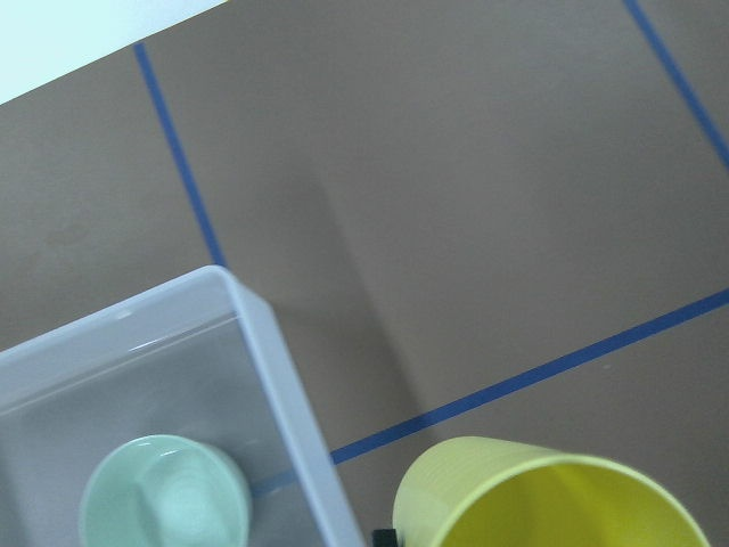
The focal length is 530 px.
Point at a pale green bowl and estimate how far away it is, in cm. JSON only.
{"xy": [165, 501], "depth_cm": 40.6}
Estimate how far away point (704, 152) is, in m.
0.40
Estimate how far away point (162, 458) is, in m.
0.41
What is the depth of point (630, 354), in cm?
38.3
